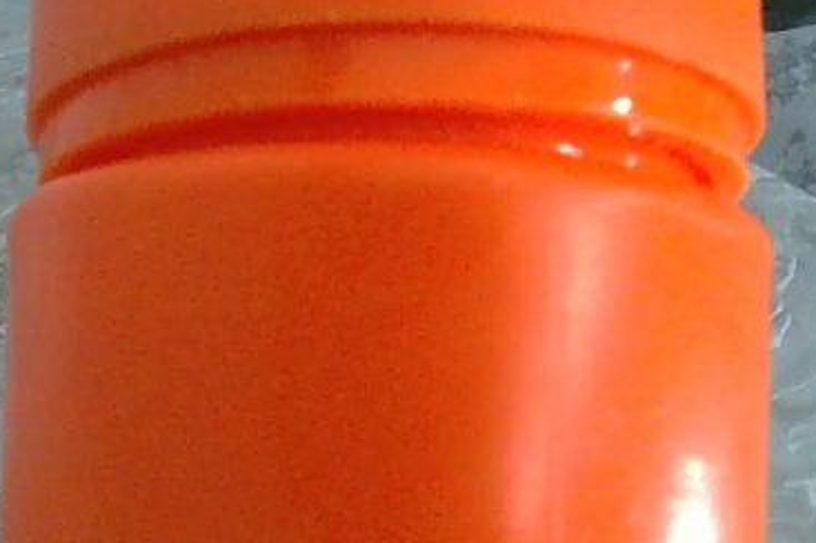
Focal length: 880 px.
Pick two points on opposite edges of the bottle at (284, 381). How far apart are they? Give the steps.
Real span ~ 5.1 cm
Opposite edges: (11, 377), (769, 389)
Span in the image = sqrt((769 - 11)**2 + (389 - 377)**2) = 758 px
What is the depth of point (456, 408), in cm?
4.7
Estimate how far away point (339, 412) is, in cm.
4.7
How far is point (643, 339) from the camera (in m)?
0.051
